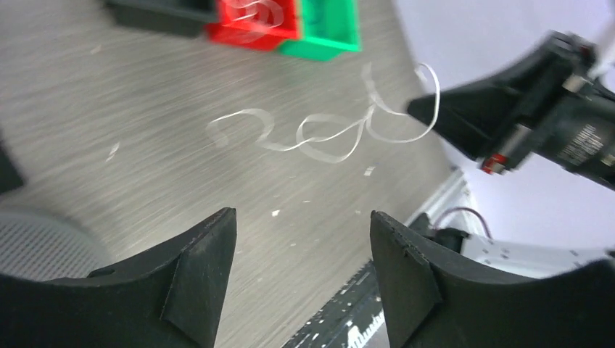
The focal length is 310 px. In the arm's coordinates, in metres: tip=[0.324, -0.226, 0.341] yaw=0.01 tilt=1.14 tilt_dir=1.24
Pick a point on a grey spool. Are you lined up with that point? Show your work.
Grey spool: pixel (50, 251)
Spot straight below the gripper: (162, 221)
Error right in the picture ~ -0.111 m
Error up in the picture ~ -0.033 m
Picture right, in the arm's axes = (cos(yaw), sin(yaw)) = (cos(0.01), sin(0.01)) = (1.000, 0.010)
Picture up, in the arm's axes = (-sin(yaw), cos(yaw)) = (-0.010, 1.000)
Move = error right * picture right + error up * picture up = -0.111 * (1.000, 0.010) + (-0.033) * (-0.010, 1.000) = (-0.111, -0.034) m
Goal = tip + move = (0.324, -0.226) + (-0.111, -0.034) = (0.213, -0.260) m
Distance to move = sqrt((-0.111)**2 + (-0.034)**2) = 0.116 m
Lined up (within 0.02 m)? 0.116 >= 0.02, so no
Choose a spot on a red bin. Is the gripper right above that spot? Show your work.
Red bin: pixel (242, 32)
Spot straight below the gripper: (162, 221)
Error right in the picture ~ 0.070 m
Error up in the picture ~ 0.253 m
Picture right, in the arm's axes = (cos(yaw), sin(yaw)) = (cos(0.01), sin(0.01)) = (1.000, 0.010)
Picture up, in the arm's axes = (-sin(yaw), cos(yaw)) = (-0.010, 1.000)
Move = error right * picture right + error up * picture up = 0.070 * (1.000, 0.010) + 0.253 * (-0.010, 1.000) = (0.067, 0.254) m
Goal = tip + move = (0.324, -0.226) + (0.067, 0.254) = (0.391, 0.028) m
Distance to move = sqrt(0.067**2 + 0.254**2) = 0.263 m
Lined up (within 0.02 m)? 0.263 >= 0.02, so no
